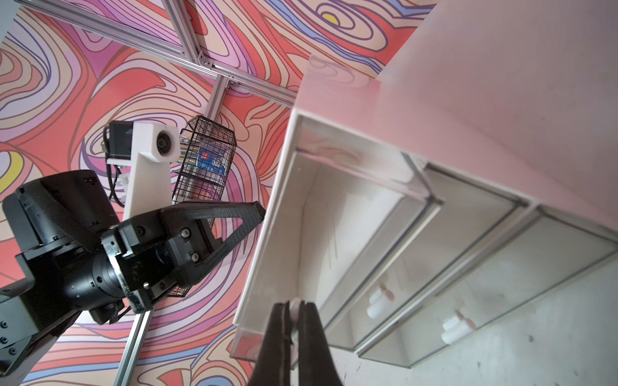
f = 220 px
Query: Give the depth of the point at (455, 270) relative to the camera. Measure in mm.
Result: About 103 mm
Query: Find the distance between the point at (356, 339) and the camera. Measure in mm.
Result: About 145 mm
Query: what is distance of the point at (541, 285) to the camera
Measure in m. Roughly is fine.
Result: About 0.10 m
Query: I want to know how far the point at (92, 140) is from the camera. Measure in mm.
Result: About 548 mm
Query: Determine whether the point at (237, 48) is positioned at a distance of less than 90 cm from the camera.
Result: Yep
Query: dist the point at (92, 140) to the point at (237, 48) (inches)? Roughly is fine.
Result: About 17 in
